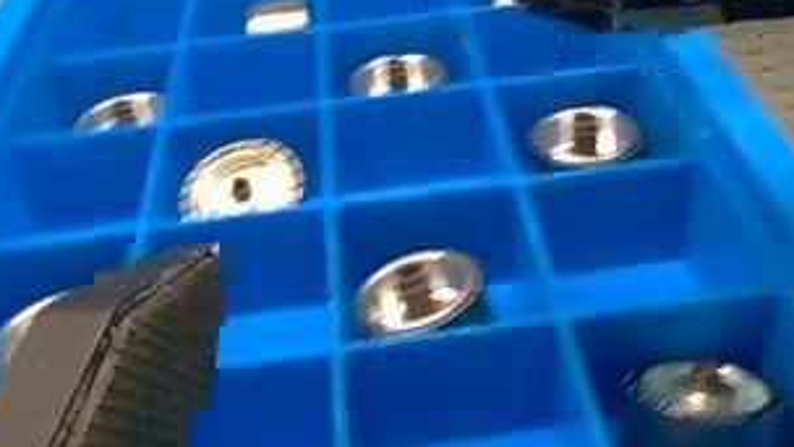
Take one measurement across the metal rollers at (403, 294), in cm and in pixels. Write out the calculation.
Physical size ≈ 3.7 cm
Edge pixels: (356, 302), (482, 281)
Size in pixels = √((482 - 356)² + (302 - 281)²) = 128 px
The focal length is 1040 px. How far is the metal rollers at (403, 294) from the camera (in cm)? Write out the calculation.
Distance = focal length × physical size / size in pixels = 1040 × 3.7 / 128 = 30.1 cm
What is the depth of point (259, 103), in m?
0.406
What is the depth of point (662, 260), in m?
0.315
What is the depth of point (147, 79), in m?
0.406
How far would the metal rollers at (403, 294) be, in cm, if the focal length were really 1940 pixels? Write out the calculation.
Distance = focal length × physical size / size in pixels = 1940 × 3.7 / 128 = 56.1 cm
